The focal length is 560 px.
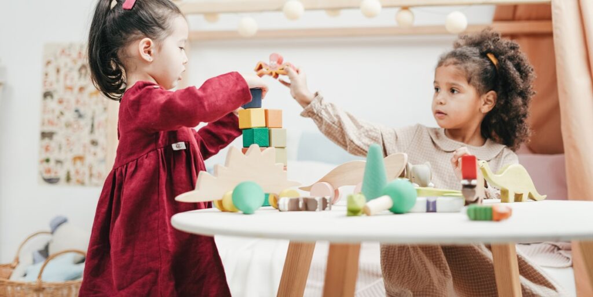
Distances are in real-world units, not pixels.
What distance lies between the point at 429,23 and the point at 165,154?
5.06 feet

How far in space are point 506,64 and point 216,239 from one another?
2.95 ft

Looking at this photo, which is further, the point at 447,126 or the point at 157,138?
the point at 447,126

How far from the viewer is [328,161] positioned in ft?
6.84

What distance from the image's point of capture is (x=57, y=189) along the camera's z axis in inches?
96.6

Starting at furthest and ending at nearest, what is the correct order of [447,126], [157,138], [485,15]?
[485,15] → [447,126] → [157,138]

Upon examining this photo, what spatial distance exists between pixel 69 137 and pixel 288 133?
3.19ft

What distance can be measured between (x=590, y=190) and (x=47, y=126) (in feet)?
6.90

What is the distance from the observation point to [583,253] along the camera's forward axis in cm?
84

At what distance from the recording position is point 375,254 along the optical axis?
1509 mm

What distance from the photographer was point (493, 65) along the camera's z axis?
4.80 feet

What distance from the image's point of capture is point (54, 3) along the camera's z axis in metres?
2.48

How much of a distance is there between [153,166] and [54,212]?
1777mm

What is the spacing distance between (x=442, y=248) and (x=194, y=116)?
669mm

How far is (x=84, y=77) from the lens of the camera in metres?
2.42

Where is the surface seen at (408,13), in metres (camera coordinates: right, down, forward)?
(0.35, -0.42, 1.76)

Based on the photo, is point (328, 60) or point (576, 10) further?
point (328, 60)

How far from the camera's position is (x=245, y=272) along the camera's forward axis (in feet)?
4.53

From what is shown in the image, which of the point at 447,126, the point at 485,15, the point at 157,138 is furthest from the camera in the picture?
the point at 485,15

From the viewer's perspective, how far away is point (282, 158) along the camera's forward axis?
0.97 metres

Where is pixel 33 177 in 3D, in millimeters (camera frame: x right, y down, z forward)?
(-1153, 128, 2473)

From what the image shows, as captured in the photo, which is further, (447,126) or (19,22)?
(19,22)

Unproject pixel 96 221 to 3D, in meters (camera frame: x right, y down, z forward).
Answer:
(-0.33, 0.12, 0.93)
